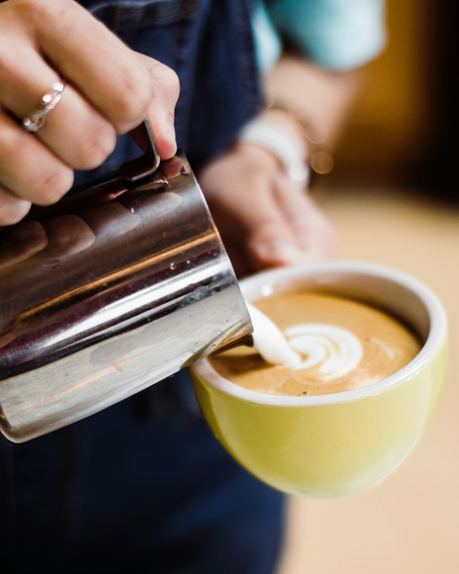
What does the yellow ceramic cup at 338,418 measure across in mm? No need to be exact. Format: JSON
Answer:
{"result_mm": 98}
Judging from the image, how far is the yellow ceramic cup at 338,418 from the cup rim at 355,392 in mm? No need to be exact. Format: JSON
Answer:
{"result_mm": 11}
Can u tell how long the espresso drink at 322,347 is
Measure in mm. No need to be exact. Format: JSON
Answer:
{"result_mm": 87}
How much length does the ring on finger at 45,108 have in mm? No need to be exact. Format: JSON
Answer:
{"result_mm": 19}
